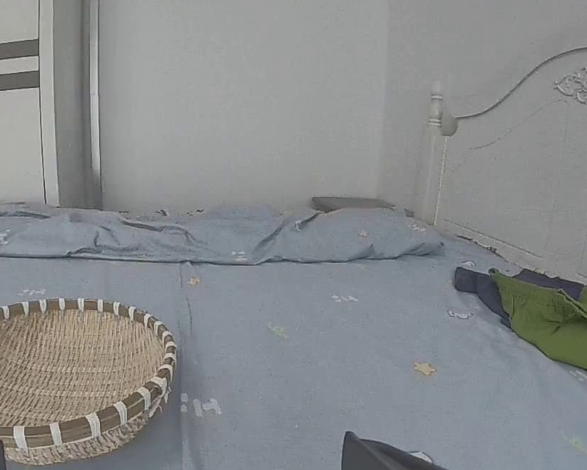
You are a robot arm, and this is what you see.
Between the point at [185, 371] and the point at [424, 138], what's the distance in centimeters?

155.9 cm

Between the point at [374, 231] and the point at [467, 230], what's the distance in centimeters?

56.3 cm

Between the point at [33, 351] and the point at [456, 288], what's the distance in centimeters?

86.8 cm

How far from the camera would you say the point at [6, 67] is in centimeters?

101.1 cm

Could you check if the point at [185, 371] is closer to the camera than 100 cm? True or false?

true

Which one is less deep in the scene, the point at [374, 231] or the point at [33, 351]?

the point at [33, 351]

